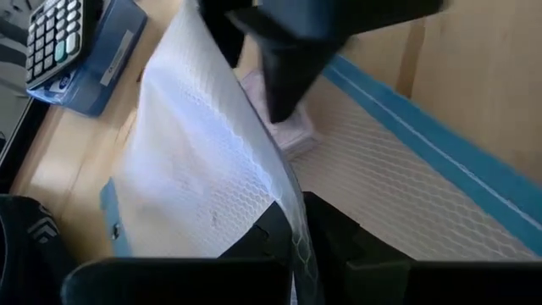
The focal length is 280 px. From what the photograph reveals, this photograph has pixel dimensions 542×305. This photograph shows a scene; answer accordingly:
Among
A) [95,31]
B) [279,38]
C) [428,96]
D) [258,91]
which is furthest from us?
[95,31]

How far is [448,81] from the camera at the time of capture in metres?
0.164

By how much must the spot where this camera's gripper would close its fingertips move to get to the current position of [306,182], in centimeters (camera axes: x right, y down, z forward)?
(1.2, 0.0, 7.6)

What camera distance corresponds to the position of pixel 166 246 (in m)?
0.213

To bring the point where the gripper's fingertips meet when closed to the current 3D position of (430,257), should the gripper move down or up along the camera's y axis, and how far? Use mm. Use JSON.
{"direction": "down", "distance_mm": 34}

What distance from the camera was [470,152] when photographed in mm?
147

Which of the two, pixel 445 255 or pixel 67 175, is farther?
pixel 67 175

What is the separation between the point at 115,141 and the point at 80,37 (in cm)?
12.1

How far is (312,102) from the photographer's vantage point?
7.98 inches

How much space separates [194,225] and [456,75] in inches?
7.81

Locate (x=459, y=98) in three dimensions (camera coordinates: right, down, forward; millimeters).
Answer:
(109, -33, 158)

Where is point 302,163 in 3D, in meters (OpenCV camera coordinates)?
(0.021, 0.006, 0.191)

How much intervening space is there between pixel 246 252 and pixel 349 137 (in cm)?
13.8

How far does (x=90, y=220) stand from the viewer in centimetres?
27.9

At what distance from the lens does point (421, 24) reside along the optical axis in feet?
0.600

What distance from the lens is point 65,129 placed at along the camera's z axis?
370 mm

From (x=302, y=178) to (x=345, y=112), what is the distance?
5.4 centimetres

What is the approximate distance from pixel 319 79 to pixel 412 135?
0.259 ft

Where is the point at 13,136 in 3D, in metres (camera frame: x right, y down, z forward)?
(-0.373, -0.026, 0.390)

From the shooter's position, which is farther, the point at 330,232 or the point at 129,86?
the point at 129,86

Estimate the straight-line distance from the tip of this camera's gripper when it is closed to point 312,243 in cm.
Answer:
2.9

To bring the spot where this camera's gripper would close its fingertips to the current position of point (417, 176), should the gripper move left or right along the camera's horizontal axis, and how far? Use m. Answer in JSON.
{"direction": "right", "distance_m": 0.072}

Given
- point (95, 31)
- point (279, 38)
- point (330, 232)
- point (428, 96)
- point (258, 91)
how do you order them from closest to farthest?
point (330, 232) → point (279, 38) → point (428, 96) → point (258, 91) → point (95, 31)

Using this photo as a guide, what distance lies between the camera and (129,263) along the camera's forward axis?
0.034 meters

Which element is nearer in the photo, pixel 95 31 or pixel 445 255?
pixel 445 255

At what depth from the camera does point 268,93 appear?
156 mm

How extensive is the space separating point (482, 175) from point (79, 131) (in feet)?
1.365
